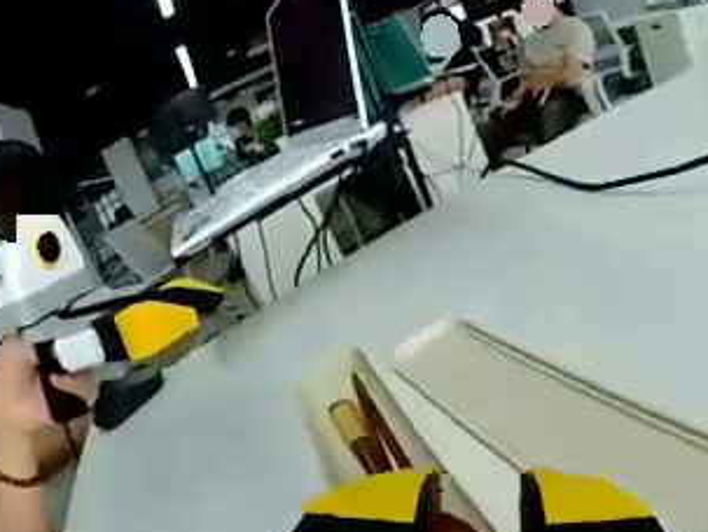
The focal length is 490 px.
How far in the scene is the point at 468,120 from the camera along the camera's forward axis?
1.961 m

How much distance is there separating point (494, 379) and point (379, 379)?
76 mm

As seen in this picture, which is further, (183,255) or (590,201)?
(183,255)

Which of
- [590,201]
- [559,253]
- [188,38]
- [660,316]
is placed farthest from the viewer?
[188,38]

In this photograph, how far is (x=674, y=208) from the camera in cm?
31.8

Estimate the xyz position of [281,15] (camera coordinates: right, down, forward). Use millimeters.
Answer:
(-133, -386, 702)

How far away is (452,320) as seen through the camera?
329 millimetres

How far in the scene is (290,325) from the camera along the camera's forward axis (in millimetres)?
478

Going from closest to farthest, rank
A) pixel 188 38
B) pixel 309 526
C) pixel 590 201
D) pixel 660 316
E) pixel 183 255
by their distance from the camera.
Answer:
pixel 309 526
pixel 660 316
pixel 590 201
pixel 183 255
pixel 188 38

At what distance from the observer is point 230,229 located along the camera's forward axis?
1.616ft

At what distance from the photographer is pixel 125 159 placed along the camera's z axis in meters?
5.237

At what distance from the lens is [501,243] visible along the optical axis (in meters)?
0.419

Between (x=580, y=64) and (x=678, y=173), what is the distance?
6.926 feet

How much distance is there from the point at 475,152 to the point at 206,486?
6.297 feet

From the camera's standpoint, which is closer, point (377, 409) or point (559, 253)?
point (377, 409)

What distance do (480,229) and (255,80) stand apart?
5.667 metres

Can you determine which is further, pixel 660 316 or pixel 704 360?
pixel 660 316

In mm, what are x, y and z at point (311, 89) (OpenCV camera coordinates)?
(-66, -238, 648)

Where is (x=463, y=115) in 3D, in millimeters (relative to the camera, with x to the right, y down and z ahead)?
(439, -628, 1943)

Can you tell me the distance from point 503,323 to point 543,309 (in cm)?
2.8

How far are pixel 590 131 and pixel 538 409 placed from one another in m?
0.527

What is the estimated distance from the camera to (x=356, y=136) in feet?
1.721

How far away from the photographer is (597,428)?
0.190 metres
